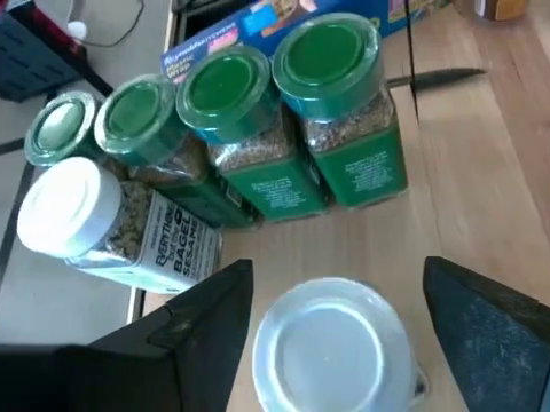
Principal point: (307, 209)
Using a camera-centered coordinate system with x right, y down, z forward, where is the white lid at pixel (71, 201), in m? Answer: [-0.097, -0.003, 0.152]
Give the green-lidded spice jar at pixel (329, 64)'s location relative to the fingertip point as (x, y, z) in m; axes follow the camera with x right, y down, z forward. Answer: [-0.002, -0.075, 0.033]
